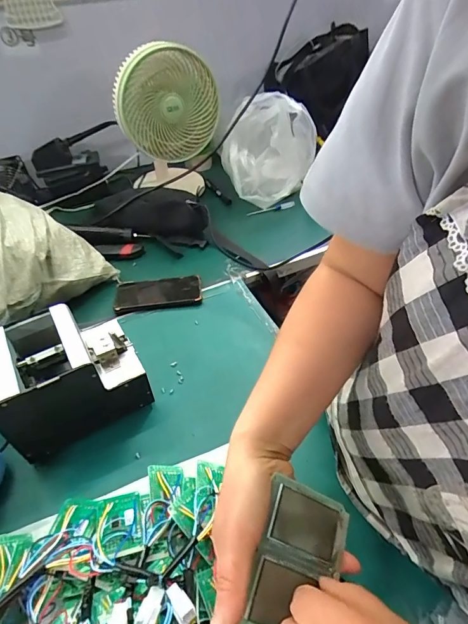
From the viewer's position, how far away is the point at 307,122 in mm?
910

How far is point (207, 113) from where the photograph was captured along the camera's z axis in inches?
34.70

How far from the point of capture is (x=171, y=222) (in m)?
0.87

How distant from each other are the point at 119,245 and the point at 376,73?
71.6cm

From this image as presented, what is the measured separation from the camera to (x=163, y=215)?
33.85 inches

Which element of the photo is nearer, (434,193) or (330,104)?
(434,193)

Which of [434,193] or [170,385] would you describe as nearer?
[434,193]

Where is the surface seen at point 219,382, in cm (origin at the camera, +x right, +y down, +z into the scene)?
(-2.4, 11.3, 61.1)

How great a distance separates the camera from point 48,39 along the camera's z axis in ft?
2.92

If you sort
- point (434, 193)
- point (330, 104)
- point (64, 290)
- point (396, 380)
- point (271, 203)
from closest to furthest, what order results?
point (434, 193) → point (396, 380) → point (64, 290) → point (271, 203) → point (330, 104)

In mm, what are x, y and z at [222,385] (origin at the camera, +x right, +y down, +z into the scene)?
(-19, 117, 607)

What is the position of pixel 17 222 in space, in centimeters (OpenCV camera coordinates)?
(-37.5, -15.5, 65.7)

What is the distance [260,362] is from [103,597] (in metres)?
0.37

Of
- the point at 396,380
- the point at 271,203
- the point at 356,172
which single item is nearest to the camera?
the point at 356,172

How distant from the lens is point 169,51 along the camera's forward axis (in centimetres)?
78.5

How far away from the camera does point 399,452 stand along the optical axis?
1.066ft

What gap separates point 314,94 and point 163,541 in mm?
1117

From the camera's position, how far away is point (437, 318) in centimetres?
24.2

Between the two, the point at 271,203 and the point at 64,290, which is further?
the point at 271,203

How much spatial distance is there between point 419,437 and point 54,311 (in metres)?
0.47

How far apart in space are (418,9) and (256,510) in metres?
0.33

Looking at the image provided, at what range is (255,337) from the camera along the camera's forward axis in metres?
0.67

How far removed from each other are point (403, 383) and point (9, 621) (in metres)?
0.44
